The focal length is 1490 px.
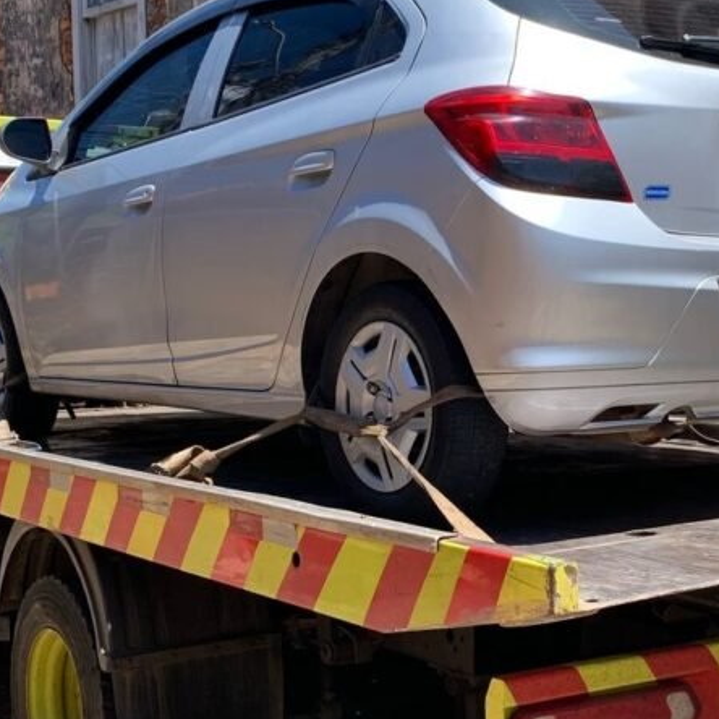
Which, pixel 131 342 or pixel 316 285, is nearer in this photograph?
pixel 316 285

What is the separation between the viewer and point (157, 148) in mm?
4544

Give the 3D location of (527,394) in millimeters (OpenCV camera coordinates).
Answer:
(353, 73, 3129)

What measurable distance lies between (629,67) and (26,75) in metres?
11.4

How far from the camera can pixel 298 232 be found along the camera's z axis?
3.73 meters

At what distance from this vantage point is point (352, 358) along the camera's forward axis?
11.7ft

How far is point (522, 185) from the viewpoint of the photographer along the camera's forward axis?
3.15m

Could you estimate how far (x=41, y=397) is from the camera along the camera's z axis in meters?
5.51

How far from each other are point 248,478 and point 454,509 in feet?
4.46

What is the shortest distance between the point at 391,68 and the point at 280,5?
766 millimetres

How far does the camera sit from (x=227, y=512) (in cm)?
334

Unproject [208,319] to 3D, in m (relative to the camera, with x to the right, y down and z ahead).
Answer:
(-0.42, -0.11, 4.15)

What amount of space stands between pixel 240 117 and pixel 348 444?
1147 millimetres

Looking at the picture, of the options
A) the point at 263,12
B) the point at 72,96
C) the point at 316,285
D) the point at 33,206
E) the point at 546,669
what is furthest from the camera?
the point at 72,96

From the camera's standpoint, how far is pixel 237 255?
4.00 meters

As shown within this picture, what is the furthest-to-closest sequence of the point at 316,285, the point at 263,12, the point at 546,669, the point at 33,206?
the point at 33,206
the point at 263,12
the point at 316,285
the point at 546,669

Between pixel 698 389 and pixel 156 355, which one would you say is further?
pixel 156 355

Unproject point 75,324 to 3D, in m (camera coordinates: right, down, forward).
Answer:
(-0.93, -0.12, 4.91)

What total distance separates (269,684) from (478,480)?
104cm

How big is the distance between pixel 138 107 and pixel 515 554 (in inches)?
110

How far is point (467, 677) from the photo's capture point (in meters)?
3.06

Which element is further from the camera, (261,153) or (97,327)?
(97,327)

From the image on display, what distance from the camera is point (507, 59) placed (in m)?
3.29
